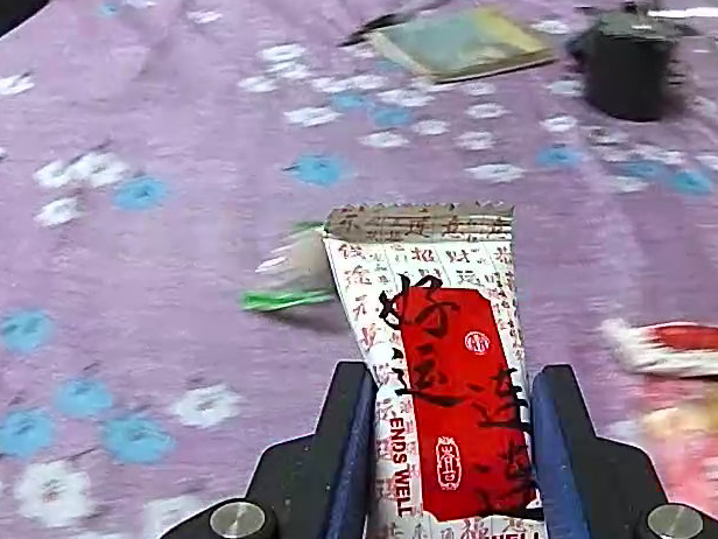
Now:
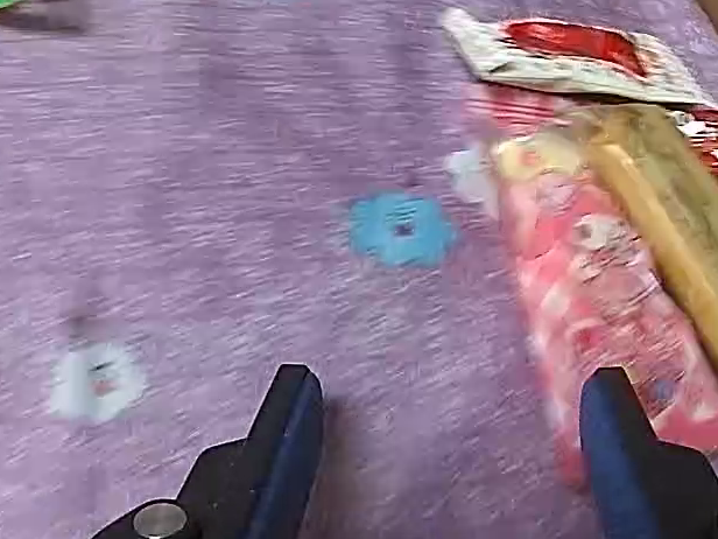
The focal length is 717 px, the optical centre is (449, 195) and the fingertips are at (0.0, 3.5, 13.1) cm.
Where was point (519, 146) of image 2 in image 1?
[666, 415]
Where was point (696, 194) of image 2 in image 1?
out of view
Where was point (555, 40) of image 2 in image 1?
[685, 337]
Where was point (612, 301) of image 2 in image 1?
out of view
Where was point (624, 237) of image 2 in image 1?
out of view
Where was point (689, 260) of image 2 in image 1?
out of view
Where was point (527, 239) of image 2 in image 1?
[675, 476]
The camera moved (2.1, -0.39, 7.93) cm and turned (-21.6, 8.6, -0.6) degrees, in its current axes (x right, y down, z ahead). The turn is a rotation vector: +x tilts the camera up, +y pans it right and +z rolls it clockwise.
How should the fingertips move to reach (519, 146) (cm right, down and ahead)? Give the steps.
Match in image 1: (666, 415)
Lens distortion: too large to triangulate
Estimated depth ≈ 16.2 cm
Right of the camera = (x - centre x) · depth / focal length = (519 - 449) · 16.2 / 717 = 1.6 cm
Down from the camera = (y - centre y) · depth / focal length = (146 - 195) · 16.2 / 717 = -1.1 cm
Offset = (right, down, depth) - fingertips = (1.6, -1.1, 16.2) - (0.0, 3.5, 13.1) = (1.6, -4.6, 3.1) cm
Between the fingers? no
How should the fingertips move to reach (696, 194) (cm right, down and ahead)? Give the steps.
Match in image 1: out of view, so can't triangulate
Estimated depth ≈ 15.8 cm
Right of the camera ≈ 5.7 cm
Down from the camera ≈ 0.0 cm
Offset = (right, down, depth) - fingertips = (5.7, 0.0, 15.8) - (0.0, 3.5, 13.1) = (5.7, -3.5, 2.7) cm
Between the fingers? no
